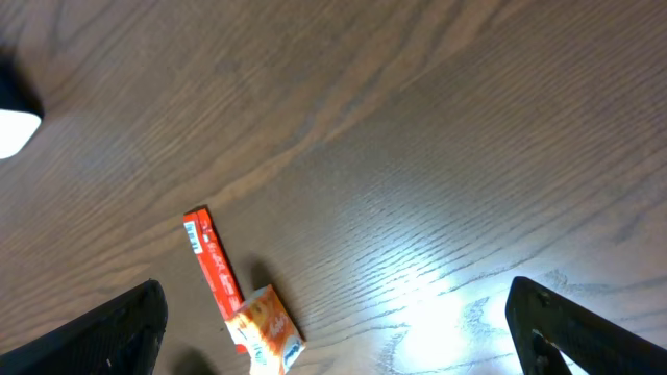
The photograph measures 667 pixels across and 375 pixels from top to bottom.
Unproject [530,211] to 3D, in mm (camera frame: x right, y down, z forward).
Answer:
(152, 20, 254)

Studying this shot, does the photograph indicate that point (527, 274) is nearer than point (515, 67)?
No

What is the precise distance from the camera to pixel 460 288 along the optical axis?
0.283 meters

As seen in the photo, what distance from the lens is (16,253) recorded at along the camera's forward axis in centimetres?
44.3

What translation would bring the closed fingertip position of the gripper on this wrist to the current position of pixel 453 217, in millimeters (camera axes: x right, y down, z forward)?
(99, -10, 176)

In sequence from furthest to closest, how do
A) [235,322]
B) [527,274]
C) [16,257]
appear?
[16,257] → [235,322] → [527,274]

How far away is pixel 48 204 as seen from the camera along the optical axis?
1.328ft

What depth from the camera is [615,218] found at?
239 mm

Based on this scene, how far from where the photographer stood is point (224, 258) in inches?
13.39

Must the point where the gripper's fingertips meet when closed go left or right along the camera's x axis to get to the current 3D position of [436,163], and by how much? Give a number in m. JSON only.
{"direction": "right", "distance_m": 0.083}

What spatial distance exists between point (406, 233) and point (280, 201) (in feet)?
0.382

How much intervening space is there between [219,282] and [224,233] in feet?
0.167

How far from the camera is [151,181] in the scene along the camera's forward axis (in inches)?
13.82

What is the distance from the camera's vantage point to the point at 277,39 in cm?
27.9

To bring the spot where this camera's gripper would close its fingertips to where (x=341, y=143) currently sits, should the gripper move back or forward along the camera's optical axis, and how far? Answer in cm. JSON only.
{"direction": "forward", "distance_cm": 18.9}

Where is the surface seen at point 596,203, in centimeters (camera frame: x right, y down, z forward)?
(19.1, 1.3, 24.0)

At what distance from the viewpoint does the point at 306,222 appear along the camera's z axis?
1.016 ft

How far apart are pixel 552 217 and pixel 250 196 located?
0.252 meters

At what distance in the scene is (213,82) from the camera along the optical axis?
1.002 ft

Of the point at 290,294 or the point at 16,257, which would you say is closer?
the point at 290,294

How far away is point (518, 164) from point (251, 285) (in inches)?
10.50

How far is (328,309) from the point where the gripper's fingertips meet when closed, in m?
0.245

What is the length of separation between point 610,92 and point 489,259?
14.4 centimetres

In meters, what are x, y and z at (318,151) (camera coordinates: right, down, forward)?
(-0.010, -0.030, 0.291)

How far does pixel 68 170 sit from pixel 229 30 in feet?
0.851

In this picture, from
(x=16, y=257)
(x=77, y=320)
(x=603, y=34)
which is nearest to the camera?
(x=77, y=320)

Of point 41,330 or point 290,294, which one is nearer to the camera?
point 290,294
